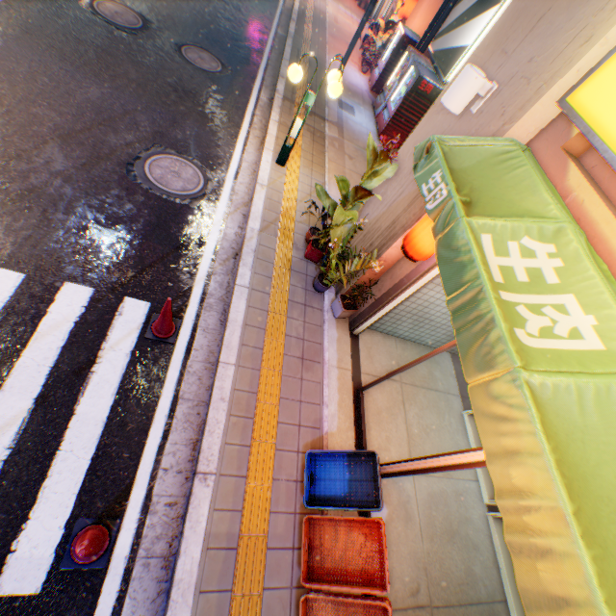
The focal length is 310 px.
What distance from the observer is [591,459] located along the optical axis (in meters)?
1.60

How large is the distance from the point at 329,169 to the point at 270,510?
25.1 ft

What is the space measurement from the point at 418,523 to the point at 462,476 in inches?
50.9

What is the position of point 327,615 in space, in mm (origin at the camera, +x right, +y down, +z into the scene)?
(212, 3303, 3309)

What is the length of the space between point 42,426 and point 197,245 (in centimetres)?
327

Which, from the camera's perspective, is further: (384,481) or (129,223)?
(129,223)

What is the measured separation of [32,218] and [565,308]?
246 inches

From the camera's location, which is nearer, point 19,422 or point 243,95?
point 19,422

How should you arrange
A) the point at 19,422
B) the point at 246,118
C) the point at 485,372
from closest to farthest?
the point at 485,372 < the point at 19,422 < the point at 246,118

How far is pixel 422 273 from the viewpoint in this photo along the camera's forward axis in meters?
4.28

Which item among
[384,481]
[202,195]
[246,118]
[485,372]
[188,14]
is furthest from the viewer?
[188,14]

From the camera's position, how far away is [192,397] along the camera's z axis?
4121 millimetres

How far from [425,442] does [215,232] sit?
5.25 m

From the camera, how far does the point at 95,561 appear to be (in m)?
3.00

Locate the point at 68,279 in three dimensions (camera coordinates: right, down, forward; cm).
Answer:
(-324, -38, 418)

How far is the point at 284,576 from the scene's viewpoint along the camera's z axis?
3.46 m

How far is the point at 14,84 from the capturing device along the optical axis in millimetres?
5344

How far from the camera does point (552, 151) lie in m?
2.99

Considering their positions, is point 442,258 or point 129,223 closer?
point 442,258

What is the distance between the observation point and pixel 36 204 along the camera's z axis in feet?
14.7

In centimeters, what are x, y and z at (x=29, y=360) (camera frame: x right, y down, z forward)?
(-322, 61, 356)

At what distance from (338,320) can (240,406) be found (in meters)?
2.40

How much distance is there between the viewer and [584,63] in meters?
2.71
